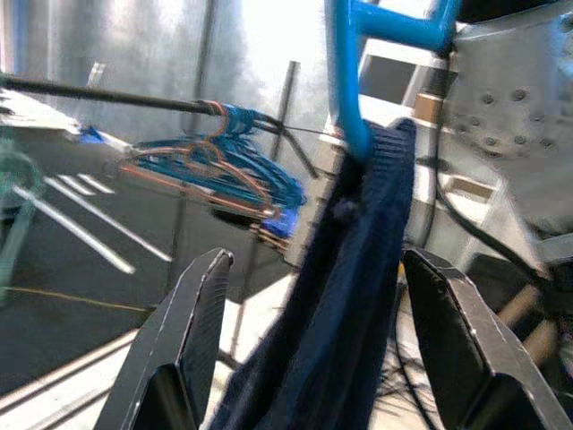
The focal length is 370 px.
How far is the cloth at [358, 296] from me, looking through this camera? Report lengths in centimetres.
Approximately 9.1 centimetres.
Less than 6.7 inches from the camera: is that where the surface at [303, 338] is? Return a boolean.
True
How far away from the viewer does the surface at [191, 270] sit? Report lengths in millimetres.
The surface at [191, 270] sits about 92 millimetres away.
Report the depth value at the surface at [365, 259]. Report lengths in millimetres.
The surface at [365, 259] sits about 92 millimetres away.
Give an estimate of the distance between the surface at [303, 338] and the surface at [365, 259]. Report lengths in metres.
Around 0.025 metres, point to point.
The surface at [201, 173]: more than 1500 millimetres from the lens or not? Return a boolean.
False
